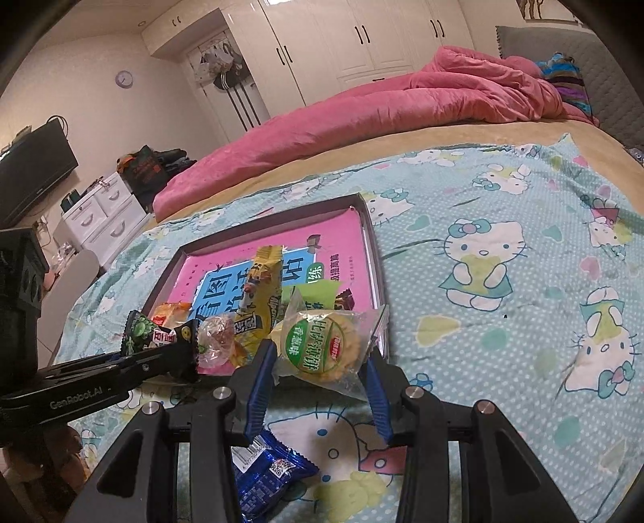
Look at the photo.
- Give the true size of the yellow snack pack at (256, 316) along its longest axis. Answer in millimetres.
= 87
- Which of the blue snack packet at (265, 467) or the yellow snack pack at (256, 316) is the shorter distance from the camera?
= blue snack packet
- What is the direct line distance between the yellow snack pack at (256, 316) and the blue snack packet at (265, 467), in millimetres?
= 114
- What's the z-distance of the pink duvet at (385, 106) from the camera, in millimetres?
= 524
